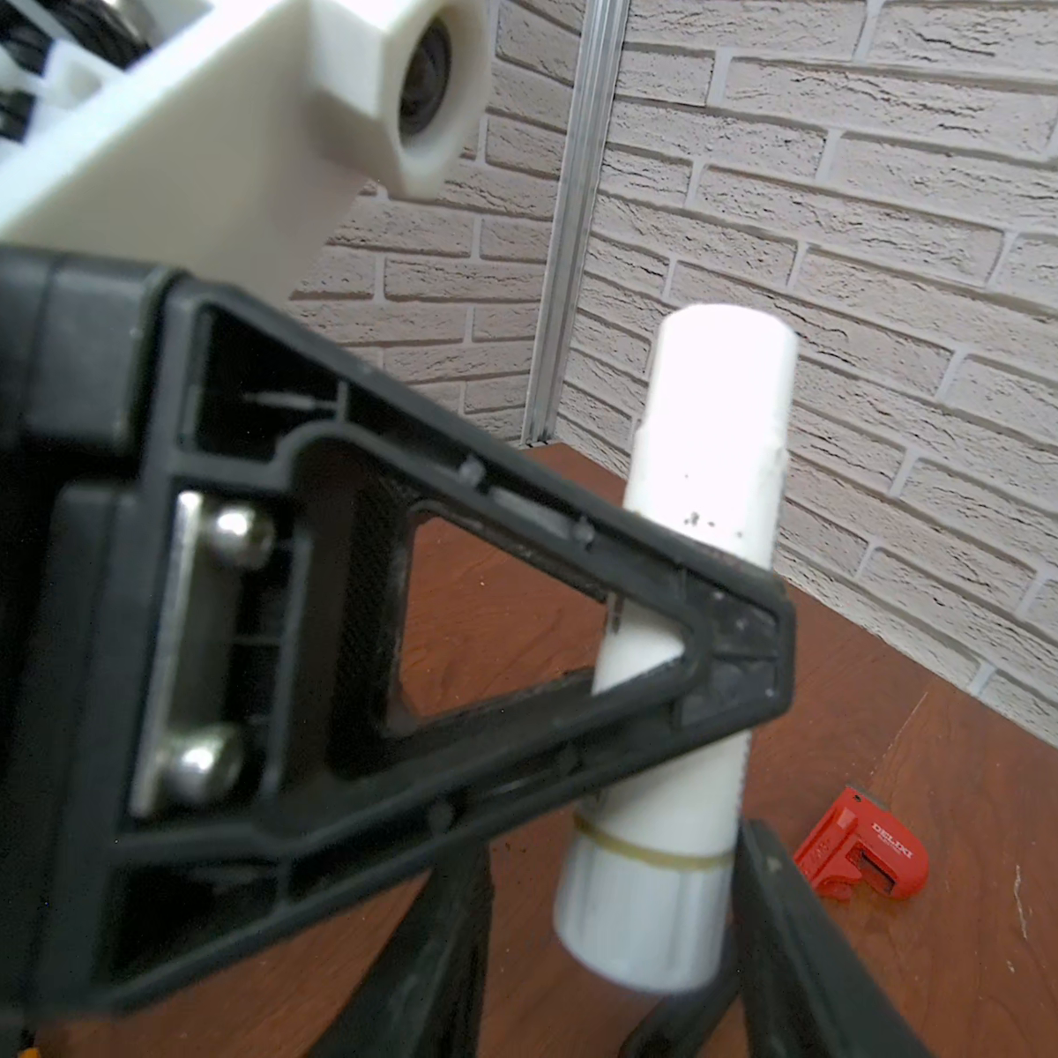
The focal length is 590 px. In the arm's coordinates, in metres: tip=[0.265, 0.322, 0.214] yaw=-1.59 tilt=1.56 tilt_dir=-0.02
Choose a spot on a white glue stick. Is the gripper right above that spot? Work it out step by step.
White glue stick: at (649, 865)
Going straight down, the gripper lands at: (604, 855)
Error right in the picture ≈ 0.004 m
Error up in the picture ≈ -0.010 m
Picture right, in the arm's axes = (cos(yaw), sin(yaw)) = (cos(-1.59), sin(-1.59)) = (-0.019, -1.000)
Picture up, in the arm's axes = (-sin(yaw), cos(yaw)) = (1.000, -0.019)
Move = error right × picture right + error up × picture up = 0.004 × (-0.019, -1.000) + (-0.010) × (1.000, -0.019) = (-0.010, -0.004) m
Goal = tip + move = (0.265, 0.322) + (-0.010, -0.004) = (0.255, 0.318) m
Length of the move = √((-0.010)² + (-0.004)²) = 0.011 m
Lined up (within 0.02 m)? 0.011 < 0.02, so yes
